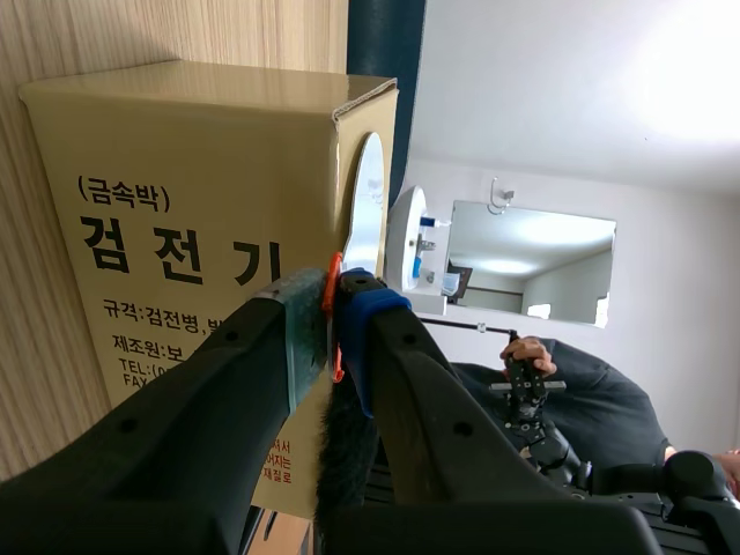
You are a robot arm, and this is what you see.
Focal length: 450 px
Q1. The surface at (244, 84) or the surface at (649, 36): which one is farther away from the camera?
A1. The surface at (649, 36)

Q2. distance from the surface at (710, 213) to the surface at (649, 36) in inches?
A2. 59.4 inches

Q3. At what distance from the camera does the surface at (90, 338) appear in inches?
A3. 7.3 inches

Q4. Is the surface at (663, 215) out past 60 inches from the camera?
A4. Yes

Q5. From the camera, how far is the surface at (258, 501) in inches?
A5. 8.1 inches

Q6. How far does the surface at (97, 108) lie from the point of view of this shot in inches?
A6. 5.3 inches

